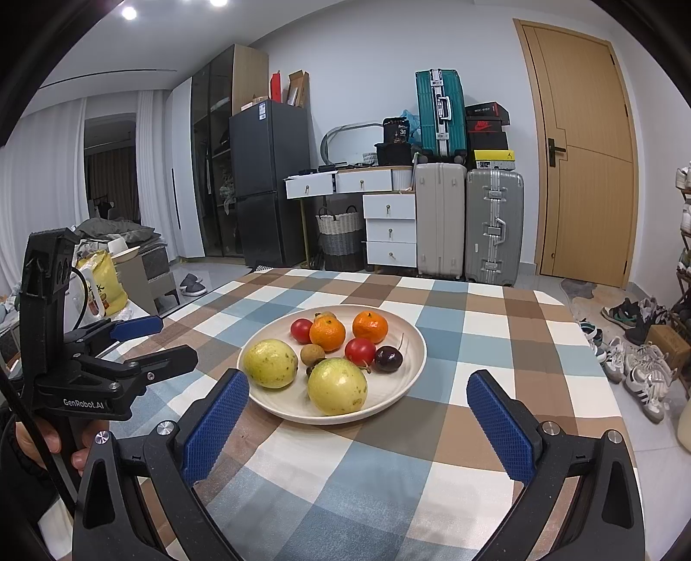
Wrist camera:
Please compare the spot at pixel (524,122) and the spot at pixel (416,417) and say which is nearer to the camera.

The spot at pixel (416,417)

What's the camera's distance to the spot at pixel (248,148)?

1.93 meters

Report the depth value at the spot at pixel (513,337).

0.32 meters

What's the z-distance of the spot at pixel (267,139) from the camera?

1.81 meters

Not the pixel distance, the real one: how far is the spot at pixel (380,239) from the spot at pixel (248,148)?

1.46 meters

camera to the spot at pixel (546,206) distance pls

1.63 meters

